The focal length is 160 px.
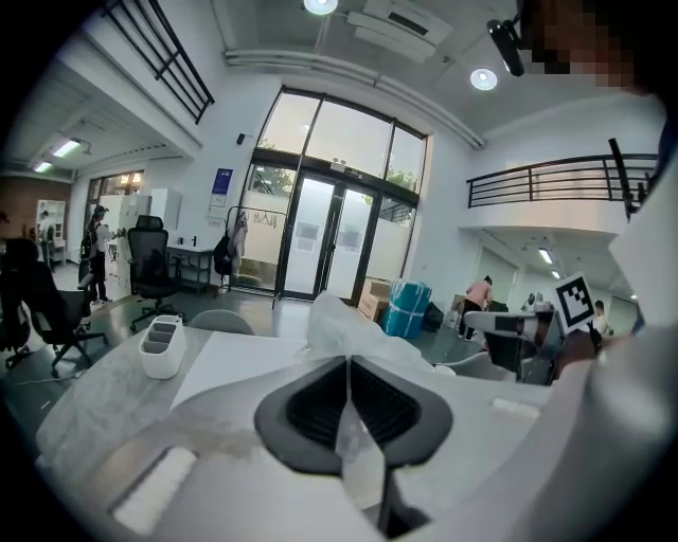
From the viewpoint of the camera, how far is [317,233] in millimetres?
2784

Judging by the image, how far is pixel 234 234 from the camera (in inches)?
81.61

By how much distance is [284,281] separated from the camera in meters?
2.81

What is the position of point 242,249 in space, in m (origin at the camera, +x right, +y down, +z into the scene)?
(-1.568, -0.410, 2.239)

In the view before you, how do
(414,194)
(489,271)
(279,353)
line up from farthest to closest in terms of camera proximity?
1. (489,271)
2. (414,194)
3. (279,353)

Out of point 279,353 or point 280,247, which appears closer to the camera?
point 279,353

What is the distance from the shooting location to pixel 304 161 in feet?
7.93

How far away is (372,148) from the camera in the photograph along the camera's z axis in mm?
2625

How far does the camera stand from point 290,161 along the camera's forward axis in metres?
2.37

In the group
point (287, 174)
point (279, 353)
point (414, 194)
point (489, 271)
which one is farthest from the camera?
point (489, 271)

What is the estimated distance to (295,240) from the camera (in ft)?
8.95

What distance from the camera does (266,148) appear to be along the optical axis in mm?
2231

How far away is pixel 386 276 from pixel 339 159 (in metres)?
2.46

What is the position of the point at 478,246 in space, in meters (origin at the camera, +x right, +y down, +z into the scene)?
(3.421, -0.745, 3.289)

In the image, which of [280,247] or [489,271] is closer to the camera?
[280,247]

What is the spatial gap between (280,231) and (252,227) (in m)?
0.49

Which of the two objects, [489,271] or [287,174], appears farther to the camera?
[489,271]

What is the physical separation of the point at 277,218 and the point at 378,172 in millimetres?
2105

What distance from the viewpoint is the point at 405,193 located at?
9.457ft

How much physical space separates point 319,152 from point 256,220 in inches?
65.04

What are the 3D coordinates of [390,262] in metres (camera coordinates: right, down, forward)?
(0.976, -0.276, 3.180)

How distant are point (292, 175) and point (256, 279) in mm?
1981

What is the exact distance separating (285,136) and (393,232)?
277.4 cm
